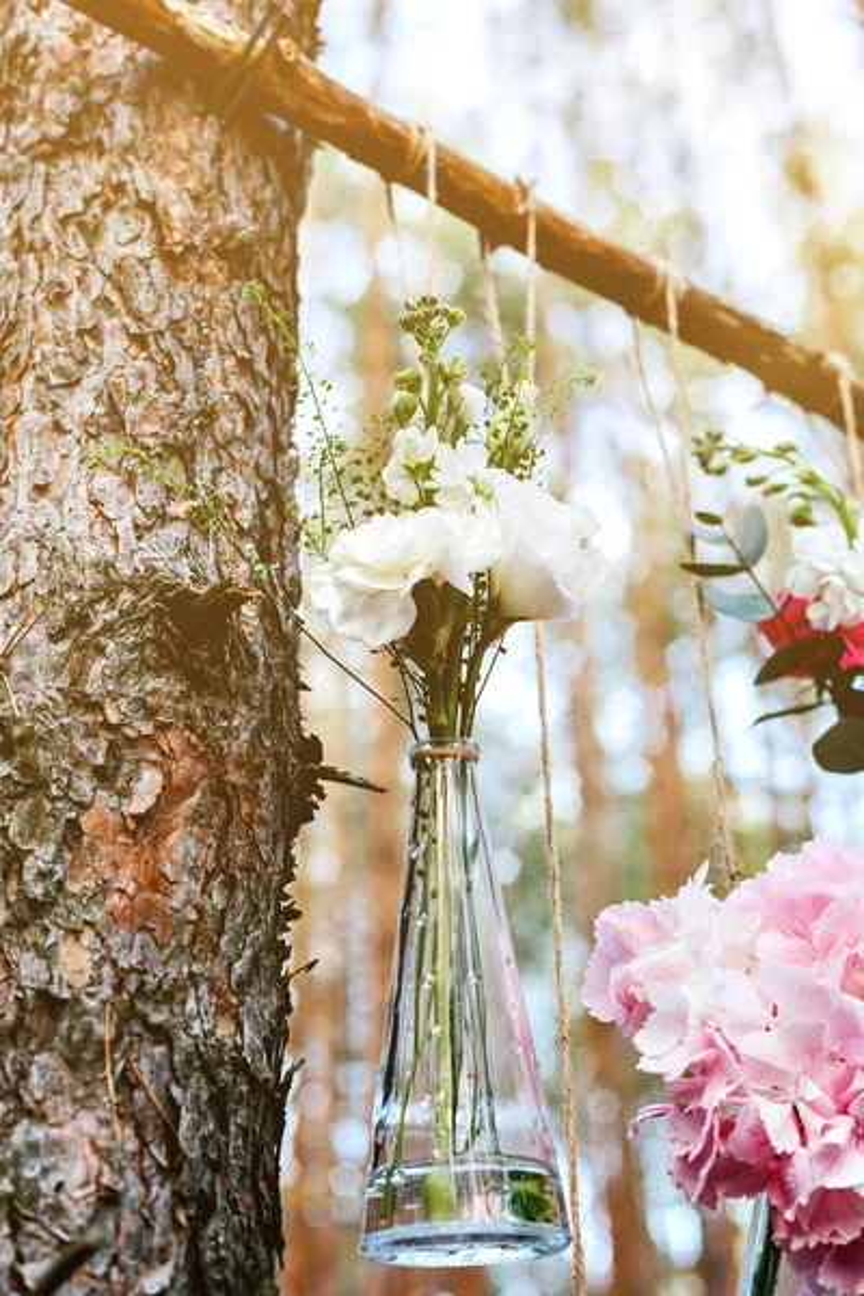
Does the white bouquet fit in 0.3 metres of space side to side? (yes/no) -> yes
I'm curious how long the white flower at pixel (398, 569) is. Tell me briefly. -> My estimate is 0.077 metres.
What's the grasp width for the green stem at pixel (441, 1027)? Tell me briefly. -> Somewhere near 0.005 metres.
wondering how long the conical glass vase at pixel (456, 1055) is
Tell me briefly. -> About 0.196 metres.
